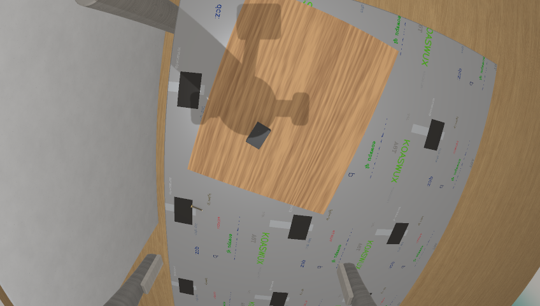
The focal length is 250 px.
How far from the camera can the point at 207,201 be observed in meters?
0.432

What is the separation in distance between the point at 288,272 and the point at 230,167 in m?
0.267

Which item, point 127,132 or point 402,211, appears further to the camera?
point 127,132

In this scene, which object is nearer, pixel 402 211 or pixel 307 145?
pixel 307 145

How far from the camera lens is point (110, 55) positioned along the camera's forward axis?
645mm

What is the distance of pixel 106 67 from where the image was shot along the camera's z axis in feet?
2.094

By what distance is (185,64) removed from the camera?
0.355 m

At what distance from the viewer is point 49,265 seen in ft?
1.424

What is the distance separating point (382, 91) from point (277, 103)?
175mm

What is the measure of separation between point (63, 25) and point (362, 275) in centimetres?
92.8

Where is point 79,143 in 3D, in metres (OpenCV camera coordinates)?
(-0.548, -0.027, 0.573)

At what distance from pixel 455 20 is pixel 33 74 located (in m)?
1.784

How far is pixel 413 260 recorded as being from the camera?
501mm

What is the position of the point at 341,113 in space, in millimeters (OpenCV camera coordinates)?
(114, -63, 384)

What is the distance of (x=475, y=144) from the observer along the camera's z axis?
0.407m

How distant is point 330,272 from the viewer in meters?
0.497

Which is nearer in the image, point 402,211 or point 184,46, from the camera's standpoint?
point 184,46
